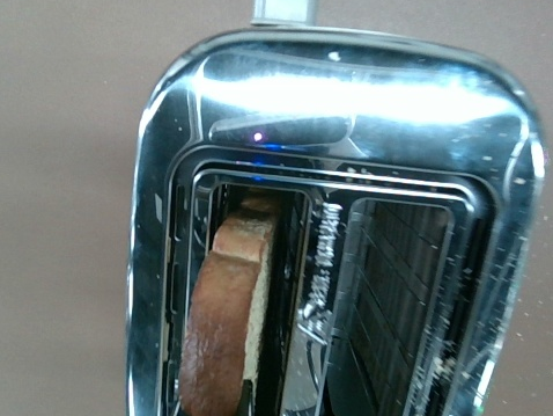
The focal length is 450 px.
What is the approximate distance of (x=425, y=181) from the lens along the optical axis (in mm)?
163

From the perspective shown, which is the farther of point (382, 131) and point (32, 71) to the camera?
point (32, 71)

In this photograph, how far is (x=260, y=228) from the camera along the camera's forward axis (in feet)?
0.538

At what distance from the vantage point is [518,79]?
1.097 feet

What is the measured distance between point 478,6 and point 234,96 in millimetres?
247

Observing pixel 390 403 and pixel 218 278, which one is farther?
pixel 390 403

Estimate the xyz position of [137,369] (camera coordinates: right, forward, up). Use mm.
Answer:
(-58, 179, -67)

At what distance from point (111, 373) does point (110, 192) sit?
16.5 cm

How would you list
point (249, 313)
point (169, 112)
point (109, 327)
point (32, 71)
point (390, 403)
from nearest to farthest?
point (249, 313) < point (169, 112) < point (390, 403) < point (32, 71) < point (109, 327)

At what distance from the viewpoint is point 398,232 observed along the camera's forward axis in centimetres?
20.5

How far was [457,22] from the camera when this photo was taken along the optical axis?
0.325 metres

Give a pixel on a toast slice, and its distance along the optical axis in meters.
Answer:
[223, 322], 0.128 meters

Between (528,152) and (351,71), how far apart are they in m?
0.068

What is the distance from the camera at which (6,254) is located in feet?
1.171

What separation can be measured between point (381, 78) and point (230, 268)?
8.0 cm

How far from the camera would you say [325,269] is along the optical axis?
0.170 metres

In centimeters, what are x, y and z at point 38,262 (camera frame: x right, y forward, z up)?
(-19.9, 35.9, -4.5)

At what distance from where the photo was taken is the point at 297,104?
0.510 feet
